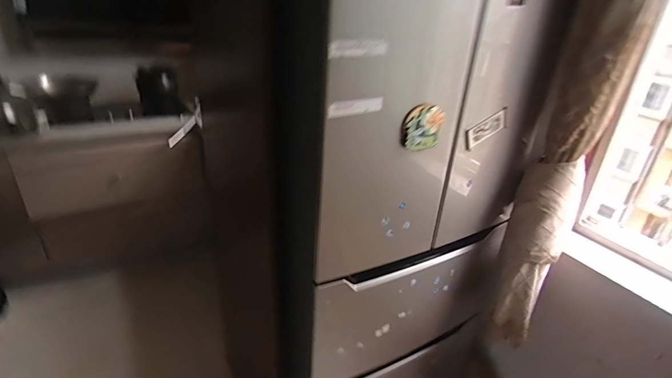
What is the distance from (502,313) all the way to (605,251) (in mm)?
317

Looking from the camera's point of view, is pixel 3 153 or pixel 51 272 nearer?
pixel 3 153

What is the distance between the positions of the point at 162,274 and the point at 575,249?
1912 millimetres

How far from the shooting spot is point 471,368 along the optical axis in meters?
1.351

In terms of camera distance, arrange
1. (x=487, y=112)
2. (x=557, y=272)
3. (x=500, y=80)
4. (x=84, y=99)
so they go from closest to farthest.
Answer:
(x=557, y=272)
(x=500, y=80)
(x=487, y=112)
(x=84, y=99)

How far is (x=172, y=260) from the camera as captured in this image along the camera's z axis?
2.101 meters

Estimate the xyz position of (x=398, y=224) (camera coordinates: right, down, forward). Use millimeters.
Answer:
(137, 78, 850)

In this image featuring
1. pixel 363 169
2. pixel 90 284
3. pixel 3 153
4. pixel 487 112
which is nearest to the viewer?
pixel 363 169

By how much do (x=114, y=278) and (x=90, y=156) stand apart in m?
0.663

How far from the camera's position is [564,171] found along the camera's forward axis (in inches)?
36.37

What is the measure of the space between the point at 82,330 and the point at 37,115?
3.419 feet

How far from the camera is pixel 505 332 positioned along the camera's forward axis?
1.005 metres

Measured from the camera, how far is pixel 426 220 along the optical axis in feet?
3.079

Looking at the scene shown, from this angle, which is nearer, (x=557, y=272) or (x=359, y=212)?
(x=359, y=212)

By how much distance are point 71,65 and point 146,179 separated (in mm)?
734

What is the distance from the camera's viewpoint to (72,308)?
1.922 m

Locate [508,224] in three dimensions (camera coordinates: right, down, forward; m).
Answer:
(0.458, 0.095, 1.026)

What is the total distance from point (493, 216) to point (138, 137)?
156.6 centimetres

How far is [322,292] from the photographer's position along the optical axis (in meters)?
0.833

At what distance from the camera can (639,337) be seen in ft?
2.773

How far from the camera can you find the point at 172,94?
203.8 centimetres

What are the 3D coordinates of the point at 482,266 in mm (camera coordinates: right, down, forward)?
(433, 230, 1148)

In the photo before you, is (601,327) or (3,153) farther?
(3,153)
